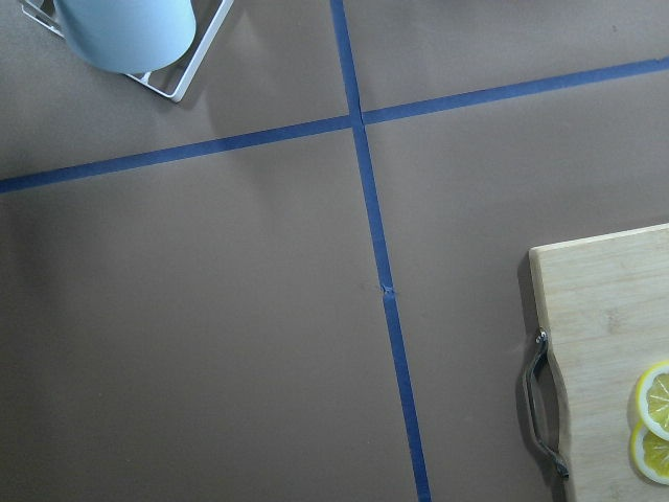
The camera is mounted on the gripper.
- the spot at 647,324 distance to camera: 0.361 meters
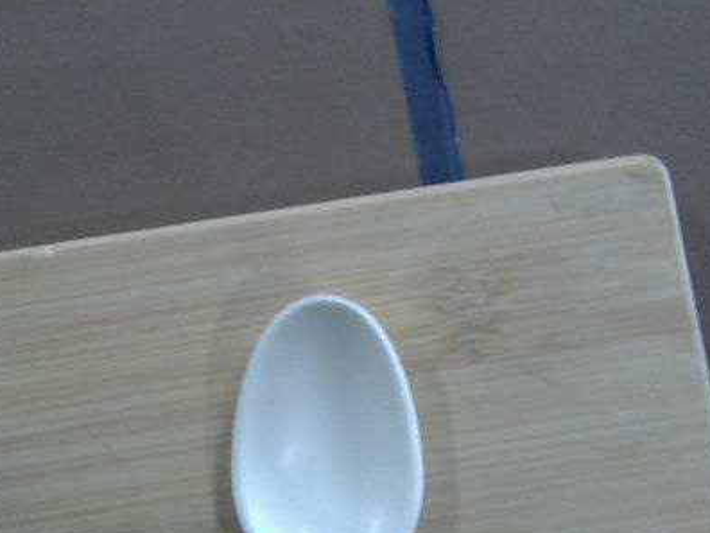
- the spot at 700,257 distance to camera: 0.184 meters
